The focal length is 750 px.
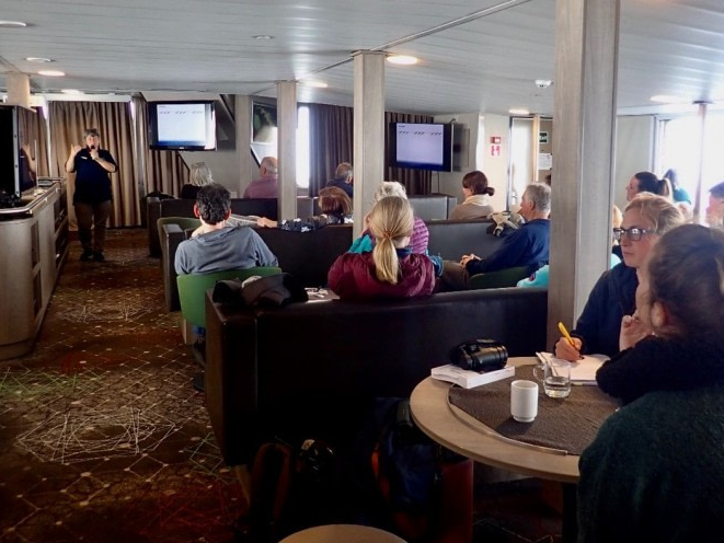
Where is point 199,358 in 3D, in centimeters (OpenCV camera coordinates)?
(-109, 59, 505)

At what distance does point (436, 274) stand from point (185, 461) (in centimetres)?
187

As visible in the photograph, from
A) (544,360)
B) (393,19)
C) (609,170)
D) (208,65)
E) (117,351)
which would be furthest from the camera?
(208,65)

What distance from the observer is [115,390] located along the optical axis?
15.4ft

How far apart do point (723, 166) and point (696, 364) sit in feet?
37.4

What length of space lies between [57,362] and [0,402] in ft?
2.64

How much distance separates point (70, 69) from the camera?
7.95 metres

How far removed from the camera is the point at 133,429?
13.3ft

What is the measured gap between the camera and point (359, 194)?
238 inches

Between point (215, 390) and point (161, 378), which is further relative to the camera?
point (161, 378)

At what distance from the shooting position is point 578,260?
3.30 m

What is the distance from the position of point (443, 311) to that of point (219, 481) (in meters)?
1.29

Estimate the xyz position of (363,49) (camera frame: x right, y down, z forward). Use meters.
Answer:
(0.01, -1.72, 5.79)

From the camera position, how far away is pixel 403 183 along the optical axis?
570 inches

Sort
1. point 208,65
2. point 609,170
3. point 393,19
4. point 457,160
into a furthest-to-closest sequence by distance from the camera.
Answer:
1. point 457,160
2. point 208,65
3. point 393,19
4. point 609,170

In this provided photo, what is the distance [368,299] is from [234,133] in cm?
883

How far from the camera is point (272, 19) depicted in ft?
15.0

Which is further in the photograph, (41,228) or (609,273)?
(41,228)

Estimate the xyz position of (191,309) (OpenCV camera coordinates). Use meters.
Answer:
(-1.04, 0.23, 4.57)

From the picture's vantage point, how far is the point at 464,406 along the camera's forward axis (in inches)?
86.9

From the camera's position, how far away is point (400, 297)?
3326mm

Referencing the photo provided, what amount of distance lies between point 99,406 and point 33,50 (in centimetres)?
356
